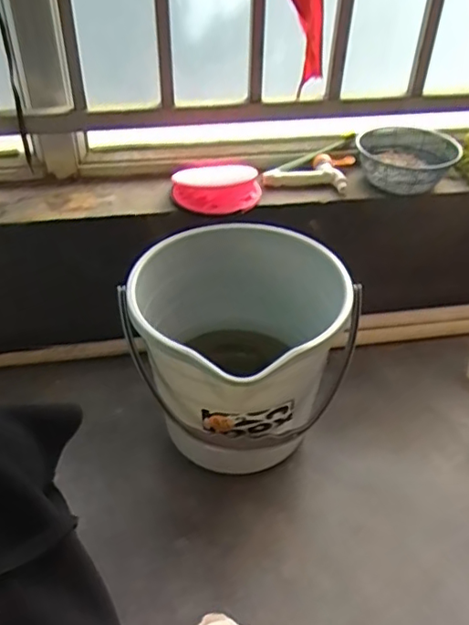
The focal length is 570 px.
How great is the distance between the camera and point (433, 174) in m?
0.969

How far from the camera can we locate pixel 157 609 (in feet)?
2.264

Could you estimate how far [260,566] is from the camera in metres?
0.740

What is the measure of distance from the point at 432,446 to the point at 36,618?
73.5cm

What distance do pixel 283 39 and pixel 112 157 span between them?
1.081ft

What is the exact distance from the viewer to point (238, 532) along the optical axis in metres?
0.772

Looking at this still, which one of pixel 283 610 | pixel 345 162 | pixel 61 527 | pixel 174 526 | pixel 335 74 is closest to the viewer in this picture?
pixel 61 527

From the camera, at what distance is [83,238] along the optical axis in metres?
0.904

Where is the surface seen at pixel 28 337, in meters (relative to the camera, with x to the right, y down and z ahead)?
(-0.363, 0.044, 0.997)

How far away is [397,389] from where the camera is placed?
39.05 inches

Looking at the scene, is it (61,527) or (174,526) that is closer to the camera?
(61,527)

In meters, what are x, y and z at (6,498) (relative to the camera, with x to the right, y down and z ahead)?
(-0.134, 0.110, 0.329)

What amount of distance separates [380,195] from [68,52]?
1.825ft

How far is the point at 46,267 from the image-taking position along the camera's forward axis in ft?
3.023

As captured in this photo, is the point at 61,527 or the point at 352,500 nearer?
the point at 61,527

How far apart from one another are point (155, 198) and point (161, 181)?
53 mm

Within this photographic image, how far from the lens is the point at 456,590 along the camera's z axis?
2.380 ft

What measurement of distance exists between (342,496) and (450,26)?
71.9 centimetres

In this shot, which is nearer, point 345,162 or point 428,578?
point 428,578

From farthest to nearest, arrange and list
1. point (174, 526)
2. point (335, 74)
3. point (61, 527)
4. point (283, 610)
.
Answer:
point (335, 74)
point (174, 526)
point (283, 610)
point (61, 527)

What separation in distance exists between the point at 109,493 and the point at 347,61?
2.433 feet

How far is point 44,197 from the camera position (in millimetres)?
939

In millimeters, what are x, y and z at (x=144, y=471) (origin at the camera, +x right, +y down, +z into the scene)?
(-136, 241, 852)
